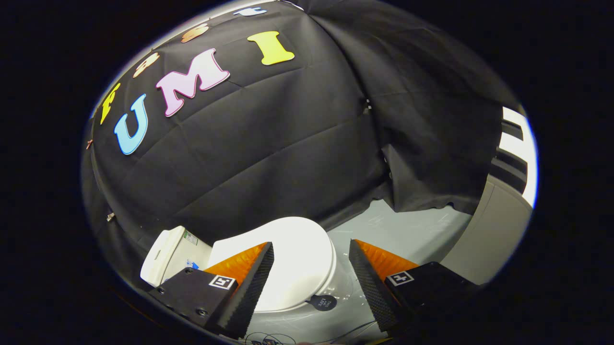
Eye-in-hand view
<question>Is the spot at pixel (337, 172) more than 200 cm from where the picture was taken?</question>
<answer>no</answer>
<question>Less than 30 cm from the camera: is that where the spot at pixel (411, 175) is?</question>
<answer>no</answer>
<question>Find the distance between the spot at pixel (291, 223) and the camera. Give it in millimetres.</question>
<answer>approximately 425 mm</answer>
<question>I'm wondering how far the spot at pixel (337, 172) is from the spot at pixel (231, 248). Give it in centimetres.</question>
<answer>approximately 62.5 cm</answer>
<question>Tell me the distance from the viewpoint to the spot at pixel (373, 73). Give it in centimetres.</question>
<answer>approximately 57.8 cm</answer>
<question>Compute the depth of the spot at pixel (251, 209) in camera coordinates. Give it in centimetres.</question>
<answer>approximately 71.7 cm</answer>
